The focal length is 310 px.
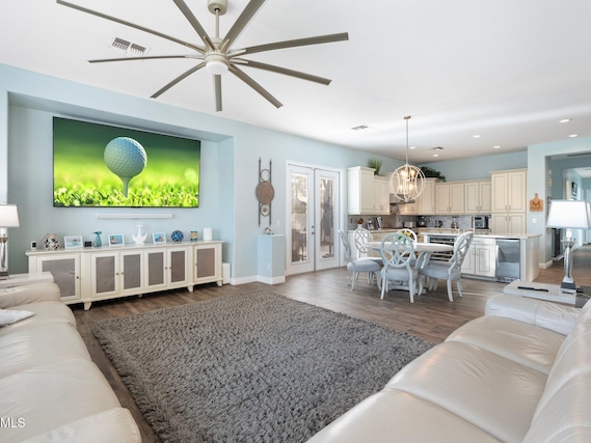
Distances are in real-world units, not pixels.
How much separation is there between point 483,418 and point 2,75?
5.04m

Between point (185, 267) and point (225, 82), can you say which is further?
point (185, 267)

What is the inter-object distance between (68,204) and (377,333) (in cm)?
423

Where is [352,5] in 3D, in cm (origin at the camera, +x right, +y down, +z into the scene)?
(44, -168, 244)

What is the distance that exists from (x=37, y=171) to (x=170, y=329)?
286 centimetres

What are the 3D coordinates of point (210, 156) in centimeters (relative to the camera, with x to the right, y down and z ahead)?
(-157, -120, 563)

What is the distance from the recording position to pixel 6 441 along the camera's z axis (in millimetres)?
961

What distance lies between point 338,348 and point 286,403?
932 mm

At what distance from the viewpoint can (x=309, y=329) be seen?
10.6 ft

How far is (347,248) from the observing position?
499 cm

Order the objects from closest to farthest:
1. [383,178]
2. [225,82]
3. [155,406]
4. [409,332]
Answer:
[155,406]
[409,332]
[225,82]
[383,178]

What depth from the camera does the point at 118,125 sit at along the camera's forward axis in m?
4.56

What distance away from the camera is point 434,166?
9534 mm

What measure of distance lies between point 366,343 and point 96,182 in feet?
13.5

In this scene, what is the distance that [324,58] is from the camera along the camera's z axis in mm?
3243

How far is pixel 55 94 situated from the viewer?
3611 millimetres

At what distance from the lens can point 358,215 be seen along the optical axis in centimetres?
794

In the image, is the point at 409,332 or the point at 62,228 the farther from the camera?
the point at 62,228

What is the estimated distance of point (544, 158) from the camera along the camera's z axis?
7011mm

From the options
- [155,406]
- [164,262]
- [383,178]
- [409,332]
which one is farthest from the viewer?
[383,178]

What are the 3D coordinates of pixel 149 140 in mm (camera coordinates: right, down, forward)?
(-2307, -1272, 4795)

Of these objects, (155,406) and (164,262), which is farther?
(164,262)

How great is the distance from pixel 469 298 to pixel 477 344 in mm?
3159
